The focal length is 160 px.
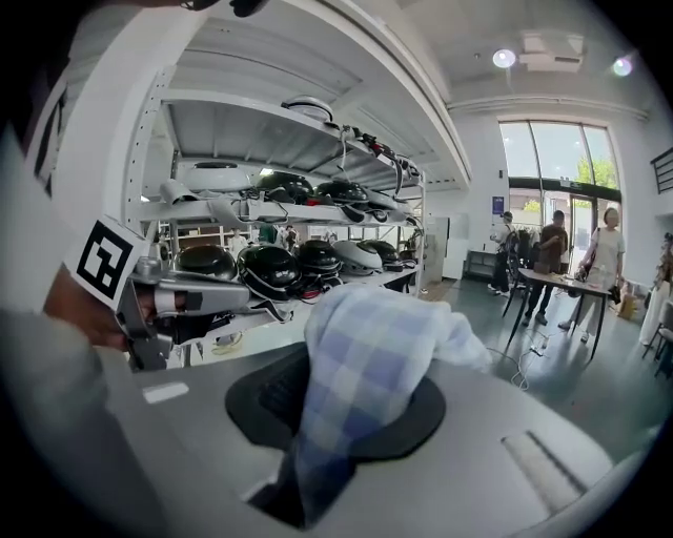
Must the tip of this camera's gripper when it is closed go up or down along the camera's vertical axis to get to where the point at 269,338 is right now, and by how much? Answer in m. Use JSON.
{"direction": "down", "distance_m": 0.450}

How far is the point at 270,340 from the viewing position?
3.199 ft

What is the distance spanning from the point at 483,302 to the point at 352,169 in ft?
9.650

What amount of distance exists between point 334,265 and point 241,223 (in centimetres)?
61.0

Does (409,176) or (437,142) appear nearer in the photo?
(409,176)

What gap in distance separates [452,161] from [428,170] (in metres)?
1.216

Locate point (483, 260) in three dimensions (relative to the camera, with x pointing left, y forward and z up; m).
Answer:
(-3.467, 3.053, 0.150)

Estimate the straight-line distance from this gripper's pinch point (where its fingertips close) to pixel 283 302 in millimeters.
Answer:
618

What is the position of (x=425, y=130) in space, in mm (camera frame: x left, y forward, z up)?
(-1031, 1416, 1624)

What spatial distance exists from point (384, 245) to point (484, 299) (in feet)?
8.089

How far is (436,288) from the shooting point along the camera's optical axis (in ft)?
10.268

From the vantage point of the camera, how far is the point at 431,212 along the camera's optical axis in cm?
388.6

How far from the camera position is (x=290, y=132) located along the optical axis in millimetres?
621

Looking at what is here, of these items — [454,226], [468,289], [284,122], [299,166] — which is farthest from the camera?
[454,226]

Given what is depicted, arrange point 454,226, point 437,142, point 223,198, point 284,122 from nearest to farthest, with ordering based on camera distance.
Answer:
point 223,198, point 284,122, point 437,142, point 454,226

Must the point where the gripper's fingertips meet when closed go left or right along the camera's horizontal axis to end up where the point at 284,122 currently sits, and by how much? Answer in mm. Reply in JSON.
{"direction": "left", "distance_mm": 228}

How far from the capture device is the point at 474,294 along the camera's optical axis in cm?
251.2

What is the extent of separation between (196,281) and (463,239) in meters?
4.558

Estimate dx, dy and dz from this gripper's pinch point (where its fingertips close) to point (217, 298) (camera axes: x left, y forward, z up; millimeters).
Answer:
(122, 36, 18)

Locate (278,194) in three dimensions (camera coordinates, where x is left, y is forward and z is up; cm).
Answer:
(23.3, 55.6, 27.4)

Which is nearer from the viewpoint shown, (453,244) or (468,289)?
(468,289)

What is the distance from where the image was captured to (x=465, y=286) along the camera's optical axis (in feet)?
9.844

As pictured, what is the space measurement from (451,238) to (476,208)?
0.992 metres

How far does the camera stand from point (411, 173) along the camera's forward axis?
45.11 inches

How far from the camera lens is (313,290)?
75.3 centimetres

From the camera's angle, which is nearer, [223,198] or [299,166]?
[223,198]

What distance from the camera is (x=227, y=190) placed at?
18.22 inches
